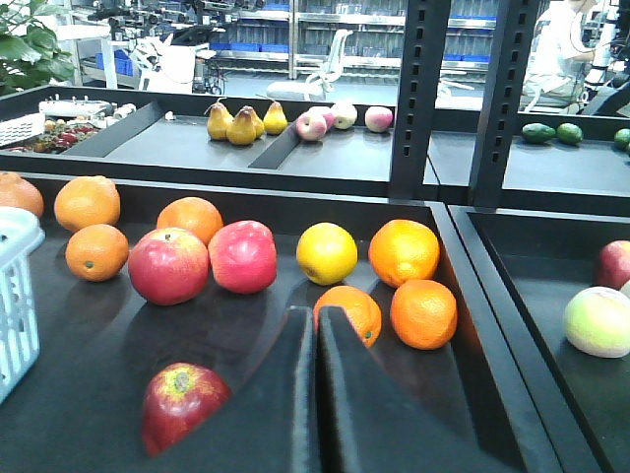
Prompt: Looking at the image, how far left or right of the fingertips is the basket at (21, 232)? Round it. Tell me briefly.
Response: For the basket at (21, 232): 0.26 metres to the left.

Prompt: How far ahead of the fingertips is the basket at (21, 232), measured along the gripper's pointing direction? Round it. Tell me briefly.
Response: Around 0.31 metres forward.

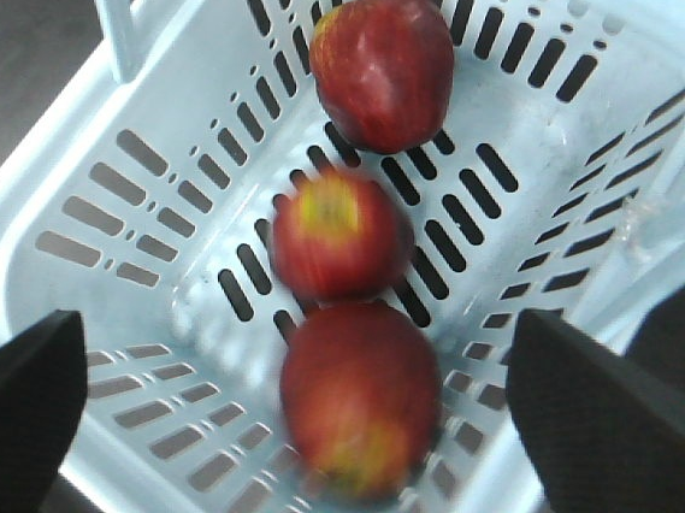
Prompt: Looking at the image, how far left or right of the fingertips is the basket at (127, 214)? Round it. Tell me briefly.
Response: For the basket at (127, 214): 0.08 metres to the left.

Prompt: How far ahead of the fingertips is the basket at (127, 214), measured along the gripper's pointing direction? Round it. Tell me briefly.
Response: Around 0.15 metres forward.

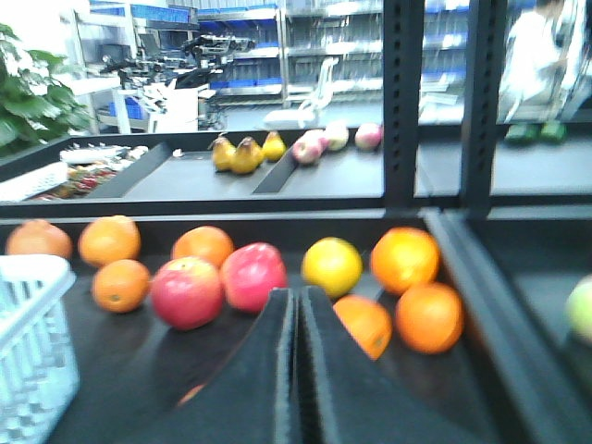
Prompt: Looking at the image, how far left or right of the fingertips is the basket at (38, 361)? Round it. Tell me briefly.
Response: For the basket at (38, 361): 0.24 metres to the left.

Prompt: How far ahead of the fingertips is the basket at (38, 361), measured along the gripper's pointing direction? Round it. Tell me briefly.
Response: Around 0.25 metres forward.

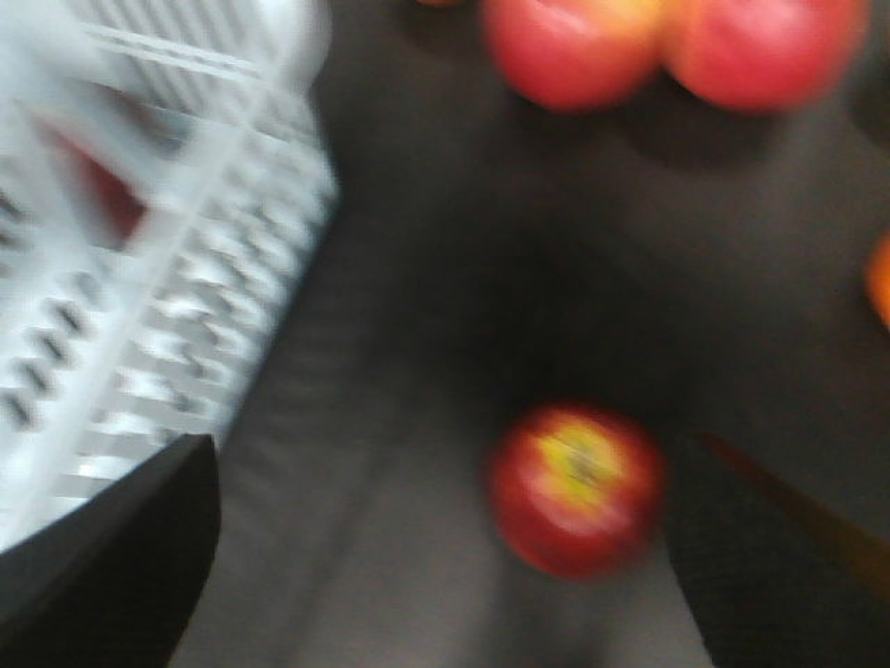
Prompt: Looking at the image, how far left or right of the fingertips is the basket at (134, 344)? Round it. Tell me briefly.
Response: For the basket at (134, 344): 0.10 metres to the left.

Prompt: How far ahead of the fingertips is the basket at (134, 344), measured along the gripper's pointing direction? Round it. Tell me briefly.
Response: Around 0.11 metres forward.

